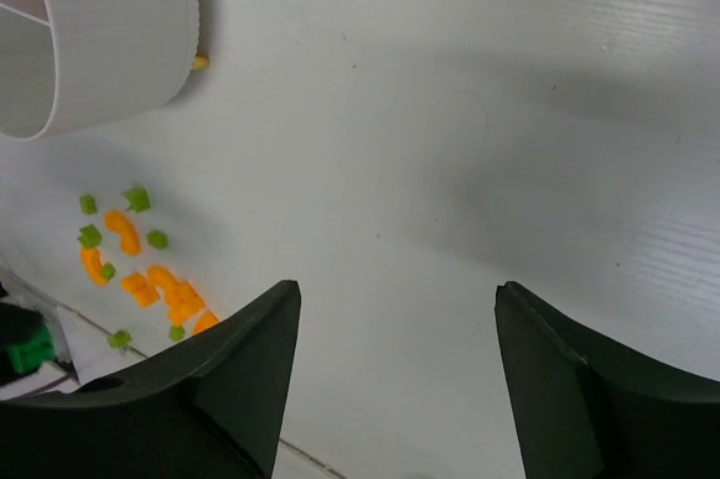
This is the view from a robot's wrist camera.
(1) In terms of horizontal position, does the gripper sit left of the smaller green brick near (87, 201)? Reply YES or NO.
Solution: NO.
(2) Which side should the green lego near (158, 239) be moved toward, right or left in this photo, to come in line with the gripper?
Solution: Right.
